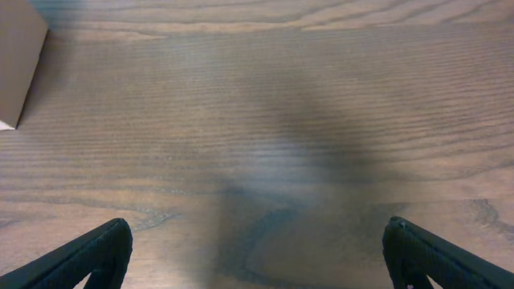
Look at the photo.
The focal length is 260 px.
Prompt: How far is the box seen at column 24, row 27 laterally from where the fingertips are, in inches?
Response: Should be 8.6 inches to the left.

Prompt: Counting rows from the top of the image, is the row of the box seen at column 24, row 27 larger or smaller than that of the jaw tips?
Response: The row number is smaller for the box seen at column 24, row 27.

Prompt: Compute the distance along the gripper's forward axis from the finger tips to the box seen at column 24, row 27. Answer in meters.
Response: 0.194 meters or so.

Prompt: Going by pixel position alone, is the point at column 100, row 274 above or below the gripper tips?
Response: In the camera image, the point at column 100, row 274 is below the gripper tips.

